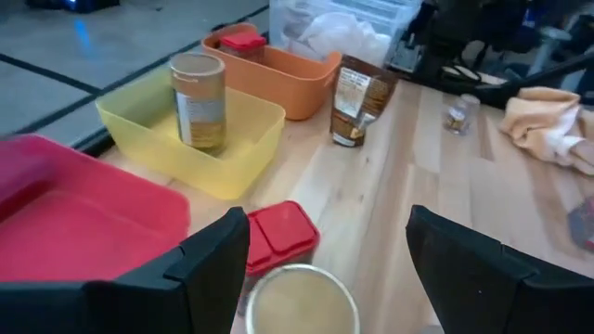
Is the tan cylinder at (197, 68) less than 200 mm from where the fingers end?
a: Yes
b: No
b: No
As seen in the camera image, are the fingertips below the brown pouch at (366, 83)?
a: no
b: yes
b: yes
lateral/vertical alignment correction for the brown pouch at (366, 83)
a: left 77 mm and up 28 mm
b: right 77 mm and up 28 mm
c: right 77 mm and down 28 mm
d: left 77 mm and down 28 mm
b: right 77 mm and up 28 mm
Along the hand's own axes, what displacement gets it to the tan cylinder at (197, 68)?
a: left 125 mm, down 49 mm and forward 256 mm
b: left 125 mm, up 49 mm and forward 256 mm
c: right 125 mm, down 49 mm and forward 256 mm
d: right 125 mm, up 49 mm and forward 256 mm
b: left 125 mm, up 49 mm and forward 256 mm
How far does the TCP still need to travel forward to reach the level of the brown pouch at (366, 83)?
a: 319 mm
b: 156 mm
a: 319 mm
